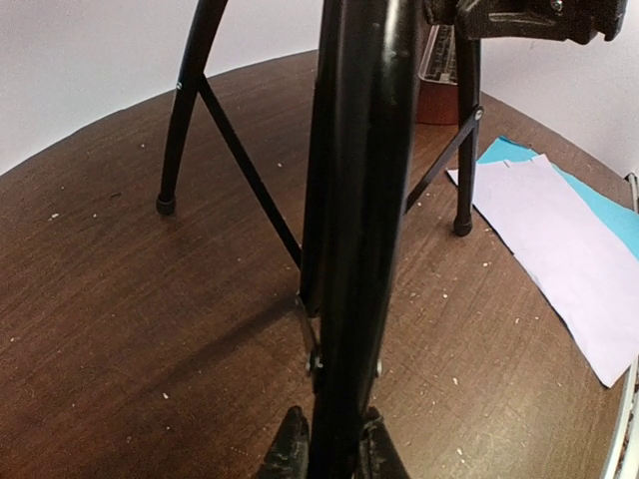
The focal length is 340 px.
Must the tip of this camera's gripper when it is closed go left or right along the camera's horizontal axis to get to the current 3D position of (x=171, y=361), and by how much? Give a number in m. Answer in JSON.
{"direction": "left", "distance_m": 0.107}

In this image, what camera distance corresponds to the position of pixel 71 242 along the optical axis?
9.94 inches

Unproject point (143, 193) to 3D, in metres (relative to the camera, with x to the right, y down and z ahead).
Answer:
(-0.188, -0.057, 0.304)

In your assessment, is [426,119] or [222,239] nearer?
[222,239]

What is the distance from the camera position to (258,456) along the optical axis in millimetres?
170

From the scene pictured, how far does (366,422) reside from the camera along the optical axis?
77 mm

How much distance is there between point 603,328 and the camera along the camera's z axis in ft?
0.81

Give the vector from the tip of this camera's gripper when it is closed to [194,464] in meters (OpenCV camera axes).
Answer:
(-0.081, 0.075, 0.068)

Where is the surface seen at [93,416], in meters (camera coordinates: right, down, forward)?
(-0.155, 0.110, 0.166)

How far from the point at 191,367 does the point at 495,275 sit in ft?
0.86

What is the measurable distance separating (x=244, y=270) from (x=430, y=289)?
0.492ft

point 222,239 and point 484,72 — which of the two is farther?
point 484,72

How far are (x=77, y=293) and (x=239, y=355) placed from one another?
150 millimetres

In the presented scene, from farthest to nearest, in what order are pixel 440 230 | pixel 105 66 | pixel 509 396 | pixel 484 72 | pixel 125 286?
pixel 484 72, pixel 105 66, pixel 440 230, pixel 125 286, pixel 509 396

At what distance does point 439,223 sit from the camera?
0.32 metres

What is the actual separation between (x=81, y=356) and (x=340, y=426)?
0.22m

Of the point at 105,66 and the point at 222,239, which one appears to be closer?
the point at 222,239

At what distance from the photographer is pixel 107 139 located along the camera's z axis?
36.6cm

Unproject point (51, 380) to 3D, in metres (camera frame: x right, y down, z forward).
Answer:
(-0.200, 0.095, 0.173)

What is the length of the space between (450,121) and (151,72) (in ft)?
1.58

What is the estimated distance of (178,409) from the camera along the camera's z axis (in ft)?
0.60

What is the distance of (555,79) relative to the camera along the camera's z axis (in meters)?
0.53

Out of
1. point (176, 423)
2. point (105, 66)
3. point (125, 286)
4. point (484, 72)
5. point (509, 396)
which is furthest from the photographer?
point (484, 72)

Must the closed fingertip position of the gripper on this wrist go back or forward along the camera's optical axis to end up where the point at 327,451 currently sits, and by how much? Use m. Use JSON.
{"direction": "back", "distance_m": 0.017}

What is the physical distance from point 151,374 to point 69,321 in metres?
0.09

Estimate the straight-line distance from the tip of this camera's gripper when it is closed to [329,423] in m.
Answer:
0.02

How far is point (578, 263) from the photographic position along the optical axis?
0.30 meters
